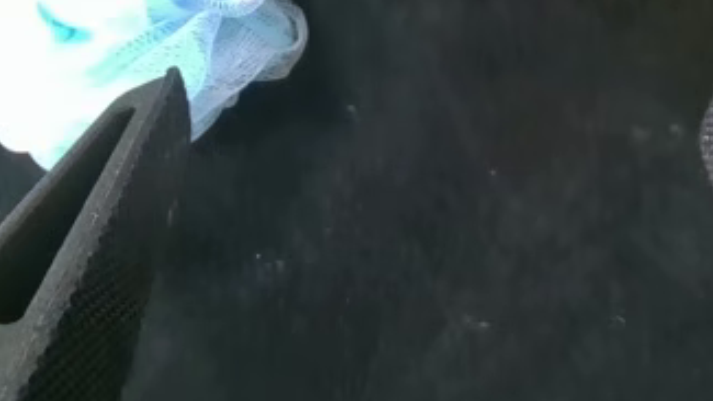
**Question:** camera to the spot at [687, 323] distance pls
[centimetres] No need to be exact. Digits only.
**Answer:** 25

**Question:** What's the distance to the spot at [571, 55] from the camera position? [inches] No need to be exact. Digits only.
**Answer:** 10

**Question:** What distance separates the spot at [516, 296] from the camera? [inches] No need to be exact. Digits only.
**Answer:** 10

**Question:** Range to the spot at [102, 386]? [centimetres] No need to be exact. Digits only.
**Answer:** 9

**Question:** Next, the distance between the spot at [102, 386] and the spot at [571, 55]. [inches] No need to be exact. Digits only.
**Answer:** 8

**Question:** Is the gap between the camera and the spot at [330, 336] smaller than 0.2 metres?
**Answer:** Nope

